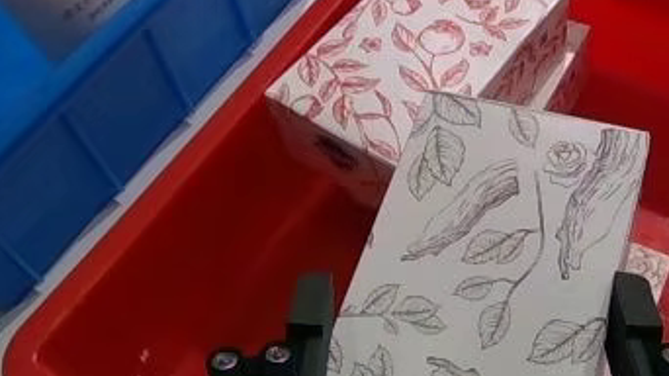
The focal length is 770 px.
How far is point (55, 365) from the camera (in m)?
0.231
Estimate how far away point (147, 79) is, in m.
0.323
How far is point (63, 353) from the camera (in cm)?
23.8
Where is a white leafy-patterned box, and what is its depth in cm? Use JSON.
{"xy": [468, 335], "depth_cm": 16.4}
